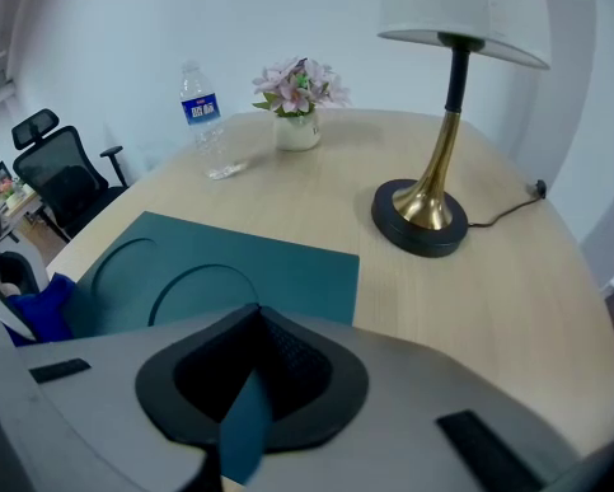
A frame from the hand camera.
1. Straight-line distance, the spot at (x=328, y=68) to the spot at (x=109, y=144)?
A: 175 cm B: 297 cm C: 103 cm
A
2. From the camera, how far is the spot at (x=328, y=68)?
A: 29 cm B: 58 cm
A
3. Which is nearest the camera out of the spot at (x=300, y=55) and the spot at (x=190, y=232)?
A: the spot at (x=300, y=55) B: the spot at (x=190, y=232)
B
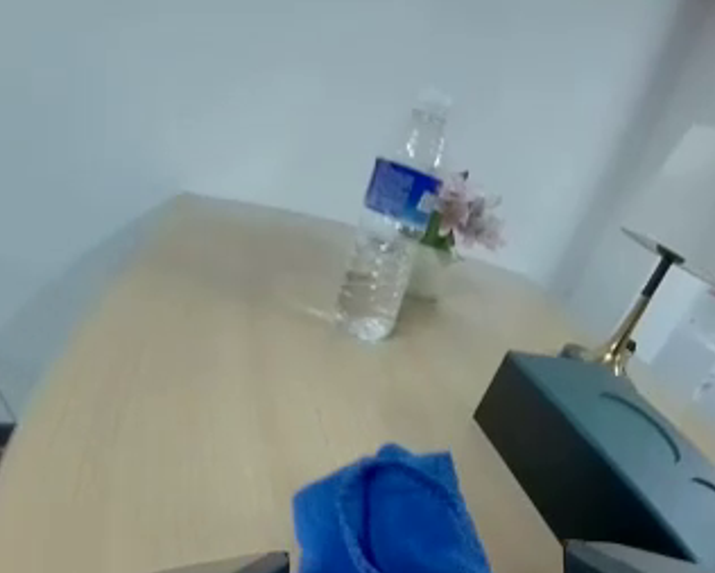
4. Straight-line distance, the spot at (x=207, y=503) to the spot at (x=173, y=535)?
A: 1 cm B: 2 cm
B
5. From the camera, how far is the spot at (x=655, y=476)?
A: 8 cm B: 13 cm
B
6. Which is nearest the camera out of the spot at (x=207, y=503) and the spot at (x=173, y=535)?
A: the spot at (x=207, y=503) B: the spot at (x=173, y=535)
B
